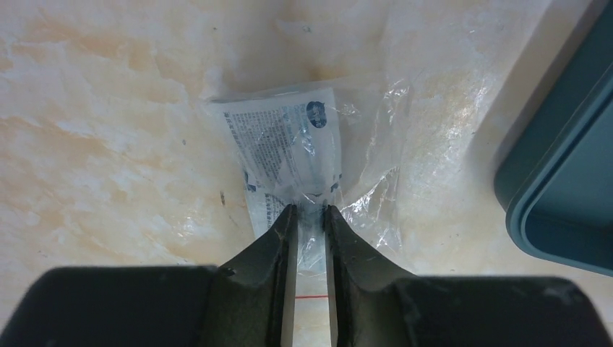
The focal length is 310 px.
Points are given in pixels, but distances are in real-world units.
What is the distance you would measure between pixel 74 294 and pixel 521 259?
0.628 feet

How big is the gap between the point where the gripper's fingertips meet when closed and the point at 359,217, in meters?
0.026

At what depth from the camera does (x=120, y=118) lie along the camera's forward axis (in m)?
0.144

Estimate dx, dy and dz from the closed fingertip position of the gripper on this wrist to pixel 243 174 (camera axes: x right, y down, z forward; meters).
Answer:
(-0.033, -0.019, 0.003)

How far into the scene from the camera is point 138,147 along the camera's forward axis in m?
0.151

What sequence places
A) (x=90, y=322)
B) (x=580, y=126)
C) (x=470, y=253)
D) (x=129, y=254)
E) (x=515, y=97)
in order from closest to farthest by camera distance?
(x=90, y=322)
(x=580, y=126)
(x=515, y=97)
(x=470, y=253)
(x=129, y=254)

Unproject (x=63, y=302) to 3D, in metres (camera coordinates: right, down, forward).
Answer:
(-0.025, 0.013, 0.031)

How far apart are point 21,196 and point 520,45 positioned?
25.6cm

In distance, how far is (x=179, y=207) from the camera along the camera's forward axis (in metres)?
0.167

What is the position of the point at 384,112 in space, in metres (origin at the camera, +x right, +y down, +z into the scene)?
(0.030, -0.026, 0.131)

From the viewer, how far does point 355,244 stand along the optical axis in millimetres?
95

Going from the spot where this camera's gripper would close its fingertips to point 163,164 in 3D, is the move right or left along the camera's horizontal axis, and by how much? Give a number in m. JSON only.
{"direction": "left", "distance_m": 0.074}

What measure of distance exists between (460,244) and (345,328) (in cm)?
11.3

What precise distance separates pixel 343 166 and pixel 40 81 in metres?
0.142

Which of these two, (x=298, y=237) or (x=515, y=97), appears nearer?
(x=515, y=97)

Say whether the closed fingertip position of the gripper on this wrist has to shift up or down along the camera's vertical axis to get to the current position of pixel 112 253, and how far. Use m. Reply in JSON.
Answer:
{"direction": "down", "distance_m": 0.030}

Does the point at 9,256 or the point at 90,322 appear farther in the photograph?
the point at 9,256

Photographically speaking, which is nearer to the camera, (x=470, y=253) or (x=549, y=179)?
(x=549, y=179)

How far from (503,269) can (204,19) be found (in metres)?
0.189

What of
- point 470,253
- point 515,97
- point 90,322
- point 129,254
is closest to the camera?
point 90,322

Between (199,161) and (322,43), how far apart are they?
80 millimetres

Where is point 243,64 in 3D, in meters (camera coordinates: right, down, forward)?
(-0.028, -0.044, 0.127)

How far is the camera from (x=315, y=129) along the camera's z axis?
0.418ft

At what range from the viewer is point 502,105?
0.125 metres

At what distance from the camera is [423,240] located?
0.163m

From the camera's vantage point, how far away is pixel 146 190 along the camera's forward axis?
164mm

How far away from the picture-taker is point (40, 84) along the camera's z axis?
0.457 feet
